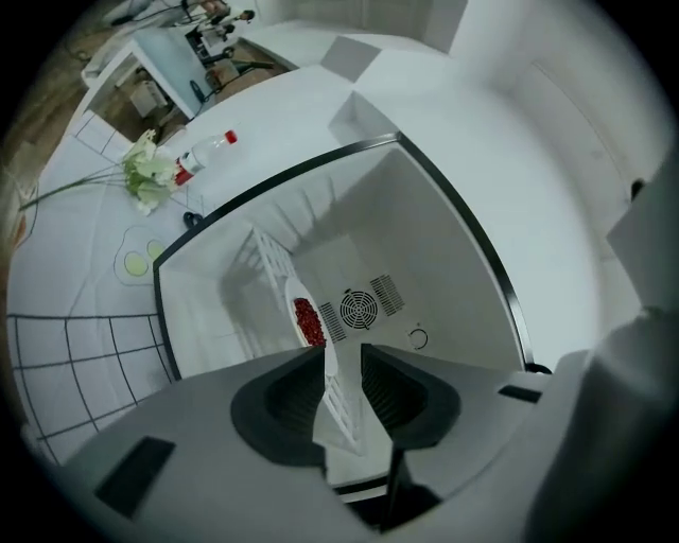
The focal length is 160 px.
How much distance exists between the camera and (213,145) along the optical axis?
0.812 feet

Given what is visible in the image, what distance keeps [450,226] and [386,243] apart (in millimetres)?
187

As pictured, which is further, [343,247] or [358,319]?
[343,247]

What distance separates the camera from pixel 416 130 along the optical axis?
430mm

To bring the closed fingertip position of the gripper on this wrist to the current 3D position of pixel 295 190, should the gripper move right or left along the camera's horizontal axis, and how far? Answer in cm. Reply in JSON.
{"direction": "left", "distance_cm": 6.7}

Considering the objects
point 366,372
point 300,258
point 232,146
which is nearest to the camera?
point 366,372

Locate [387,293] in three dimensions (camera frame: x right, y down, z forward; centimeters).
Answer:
(10.1, 5.2, 34.2)

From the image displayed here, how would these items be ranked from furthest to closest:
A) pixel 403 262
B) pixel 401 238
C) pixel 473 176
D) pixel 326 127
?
pixel 326 127 > pixel 473 176 > pixel 403 262 > pixel 401 238

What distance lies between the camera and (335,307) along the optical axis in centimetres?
33.9

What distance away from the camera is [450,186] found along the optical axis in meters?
0.17

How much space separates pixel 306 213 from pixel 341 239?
0.456 feet

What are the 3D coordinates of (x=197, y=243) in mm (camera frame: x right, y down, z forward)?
(-196, -36, 174)

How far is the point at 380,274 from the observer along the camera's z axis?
1.150 ft

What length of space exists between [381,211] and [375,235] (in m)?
0.07

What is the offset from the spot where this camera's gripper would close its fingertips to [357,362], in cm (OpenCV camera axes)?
(2.5, 14.7, 20.7)

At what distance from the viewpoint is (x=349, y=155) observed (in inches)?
7.12

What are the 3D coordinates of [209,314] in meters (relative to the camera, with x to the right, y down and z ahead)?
(-0.236, 0.080, 0.233)

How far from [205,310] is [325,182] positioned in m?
0.29

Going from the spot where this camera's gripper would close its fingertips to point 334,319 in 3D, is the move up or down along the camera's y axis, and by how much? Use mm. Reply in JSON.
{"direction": "down", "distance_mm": 54}

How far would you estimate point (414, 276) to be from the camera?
0.31 meters

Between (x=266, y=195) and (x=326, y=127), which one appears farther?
(x=326, y=127)

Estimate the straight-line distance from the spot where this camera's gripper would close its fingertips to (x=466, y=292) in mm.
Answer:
178

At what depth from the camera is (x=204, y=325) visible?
0.696 ft

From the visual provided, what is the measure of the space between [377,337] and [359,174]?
1.013 ft

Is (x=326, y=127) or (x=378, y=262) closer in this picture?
(x=378, y=262)

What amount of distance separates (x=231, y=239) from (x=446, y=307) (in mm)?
358

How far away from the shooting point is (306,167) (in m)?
0.18
